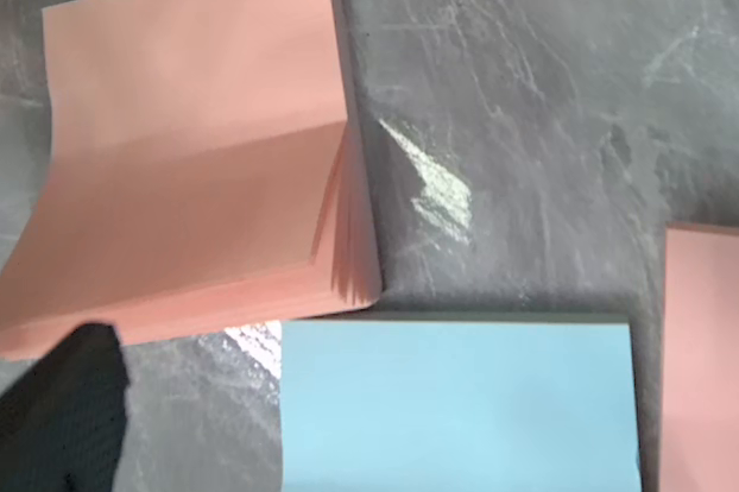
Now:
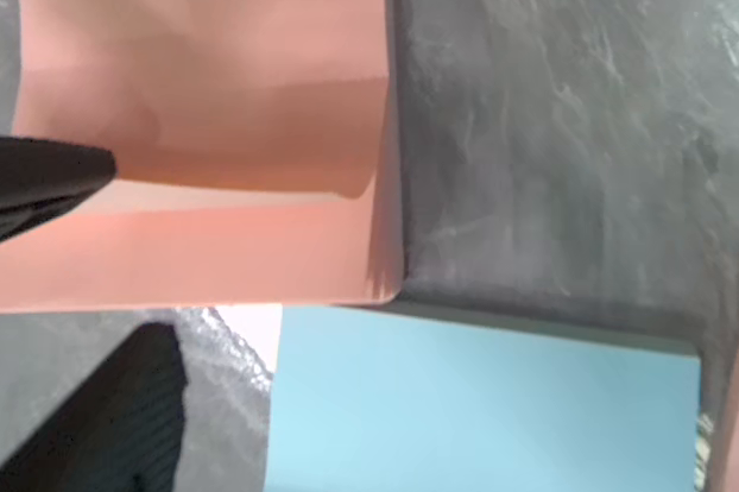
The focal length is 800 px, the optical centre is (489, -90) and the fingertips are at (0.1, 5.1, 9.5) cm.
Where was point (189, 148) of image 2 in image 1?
[187, 201]
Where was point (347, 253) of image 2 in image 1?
[318, 269]
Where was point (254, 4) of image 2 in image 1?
[232, 74]
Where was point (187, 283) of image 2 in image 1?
[194, 313]
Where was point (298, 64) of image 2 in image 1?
[273, 118]
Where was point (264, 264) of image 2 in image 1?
[253, 287]
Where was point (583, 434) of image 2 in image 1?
[537, 405]
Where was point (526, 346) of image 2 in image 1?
[485, 334]
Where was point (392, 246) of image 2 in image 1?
[364, 261]
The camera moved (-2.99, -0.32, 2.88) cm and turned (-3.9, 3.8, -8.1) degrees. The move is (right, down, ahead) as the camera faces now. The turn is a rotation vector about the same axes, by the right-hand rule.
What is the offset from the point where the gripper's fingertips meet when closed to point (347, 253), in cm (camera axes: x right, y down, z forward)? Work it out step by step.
Match in image 1: (318, 269)
Lens distortion: small
With the camera's turn undone = (318, 269) rotated by (3.9, -3.8, 8.1) degrees = (222, 181)
Parallax in x = 222 − 347 = -125 px
Pixels from centre = 222 − 489 = -267 px
Depth = (focal length × move right − pixels from centre × move ahead) / parallax = (800 × (-2.99) − (-267) × 2.88) / (-125) = (-2392 − (-768.96)) / (-125) = -1623.04 / (-125) = 13.0 cm
Right of the camera ≈ -2.3 cm
Down from the camera ≈ 5.2 cm
Offset = (right, down, depth) − fingertips = (-2.3, 5.2, 13.0) − (0.1, 5.1, 9.5) = (-2.4, 0.1, 3.5) cm
Between the fingers? no
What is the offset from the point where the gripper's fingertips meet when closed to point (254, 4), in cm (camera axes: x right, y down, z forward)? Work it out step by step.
Match in image 1: (232, 74)
Lens distortion: small
With the camera's turn undone = (232, 74) rotated by (3.9, -3.8, 8.1) degrees = (158, -21)
Parallax in x = 158 − 254 = -96 px
Pixels from centre = 158 − 489 = -331 px
Depth = (focal length × move right − pixels from centre × move ahead) / parallax = (800 × (-2.99) − (-331) × 2.88) / (-96) = (-2392 − (-953.28)) / (-96) = -1438.72 / (-96) = 15.0 cm
Right of the camera ≈ -4.4 cm
Down from the camera ≈ 1.6 cm
Offset = (right, down, depth) − fingertips = (-4.4, 1.6, 15.0) − (0.1, 5.1, 9.5) = (-4.5, -3.5, 5.5) cm
Between the fingers? no
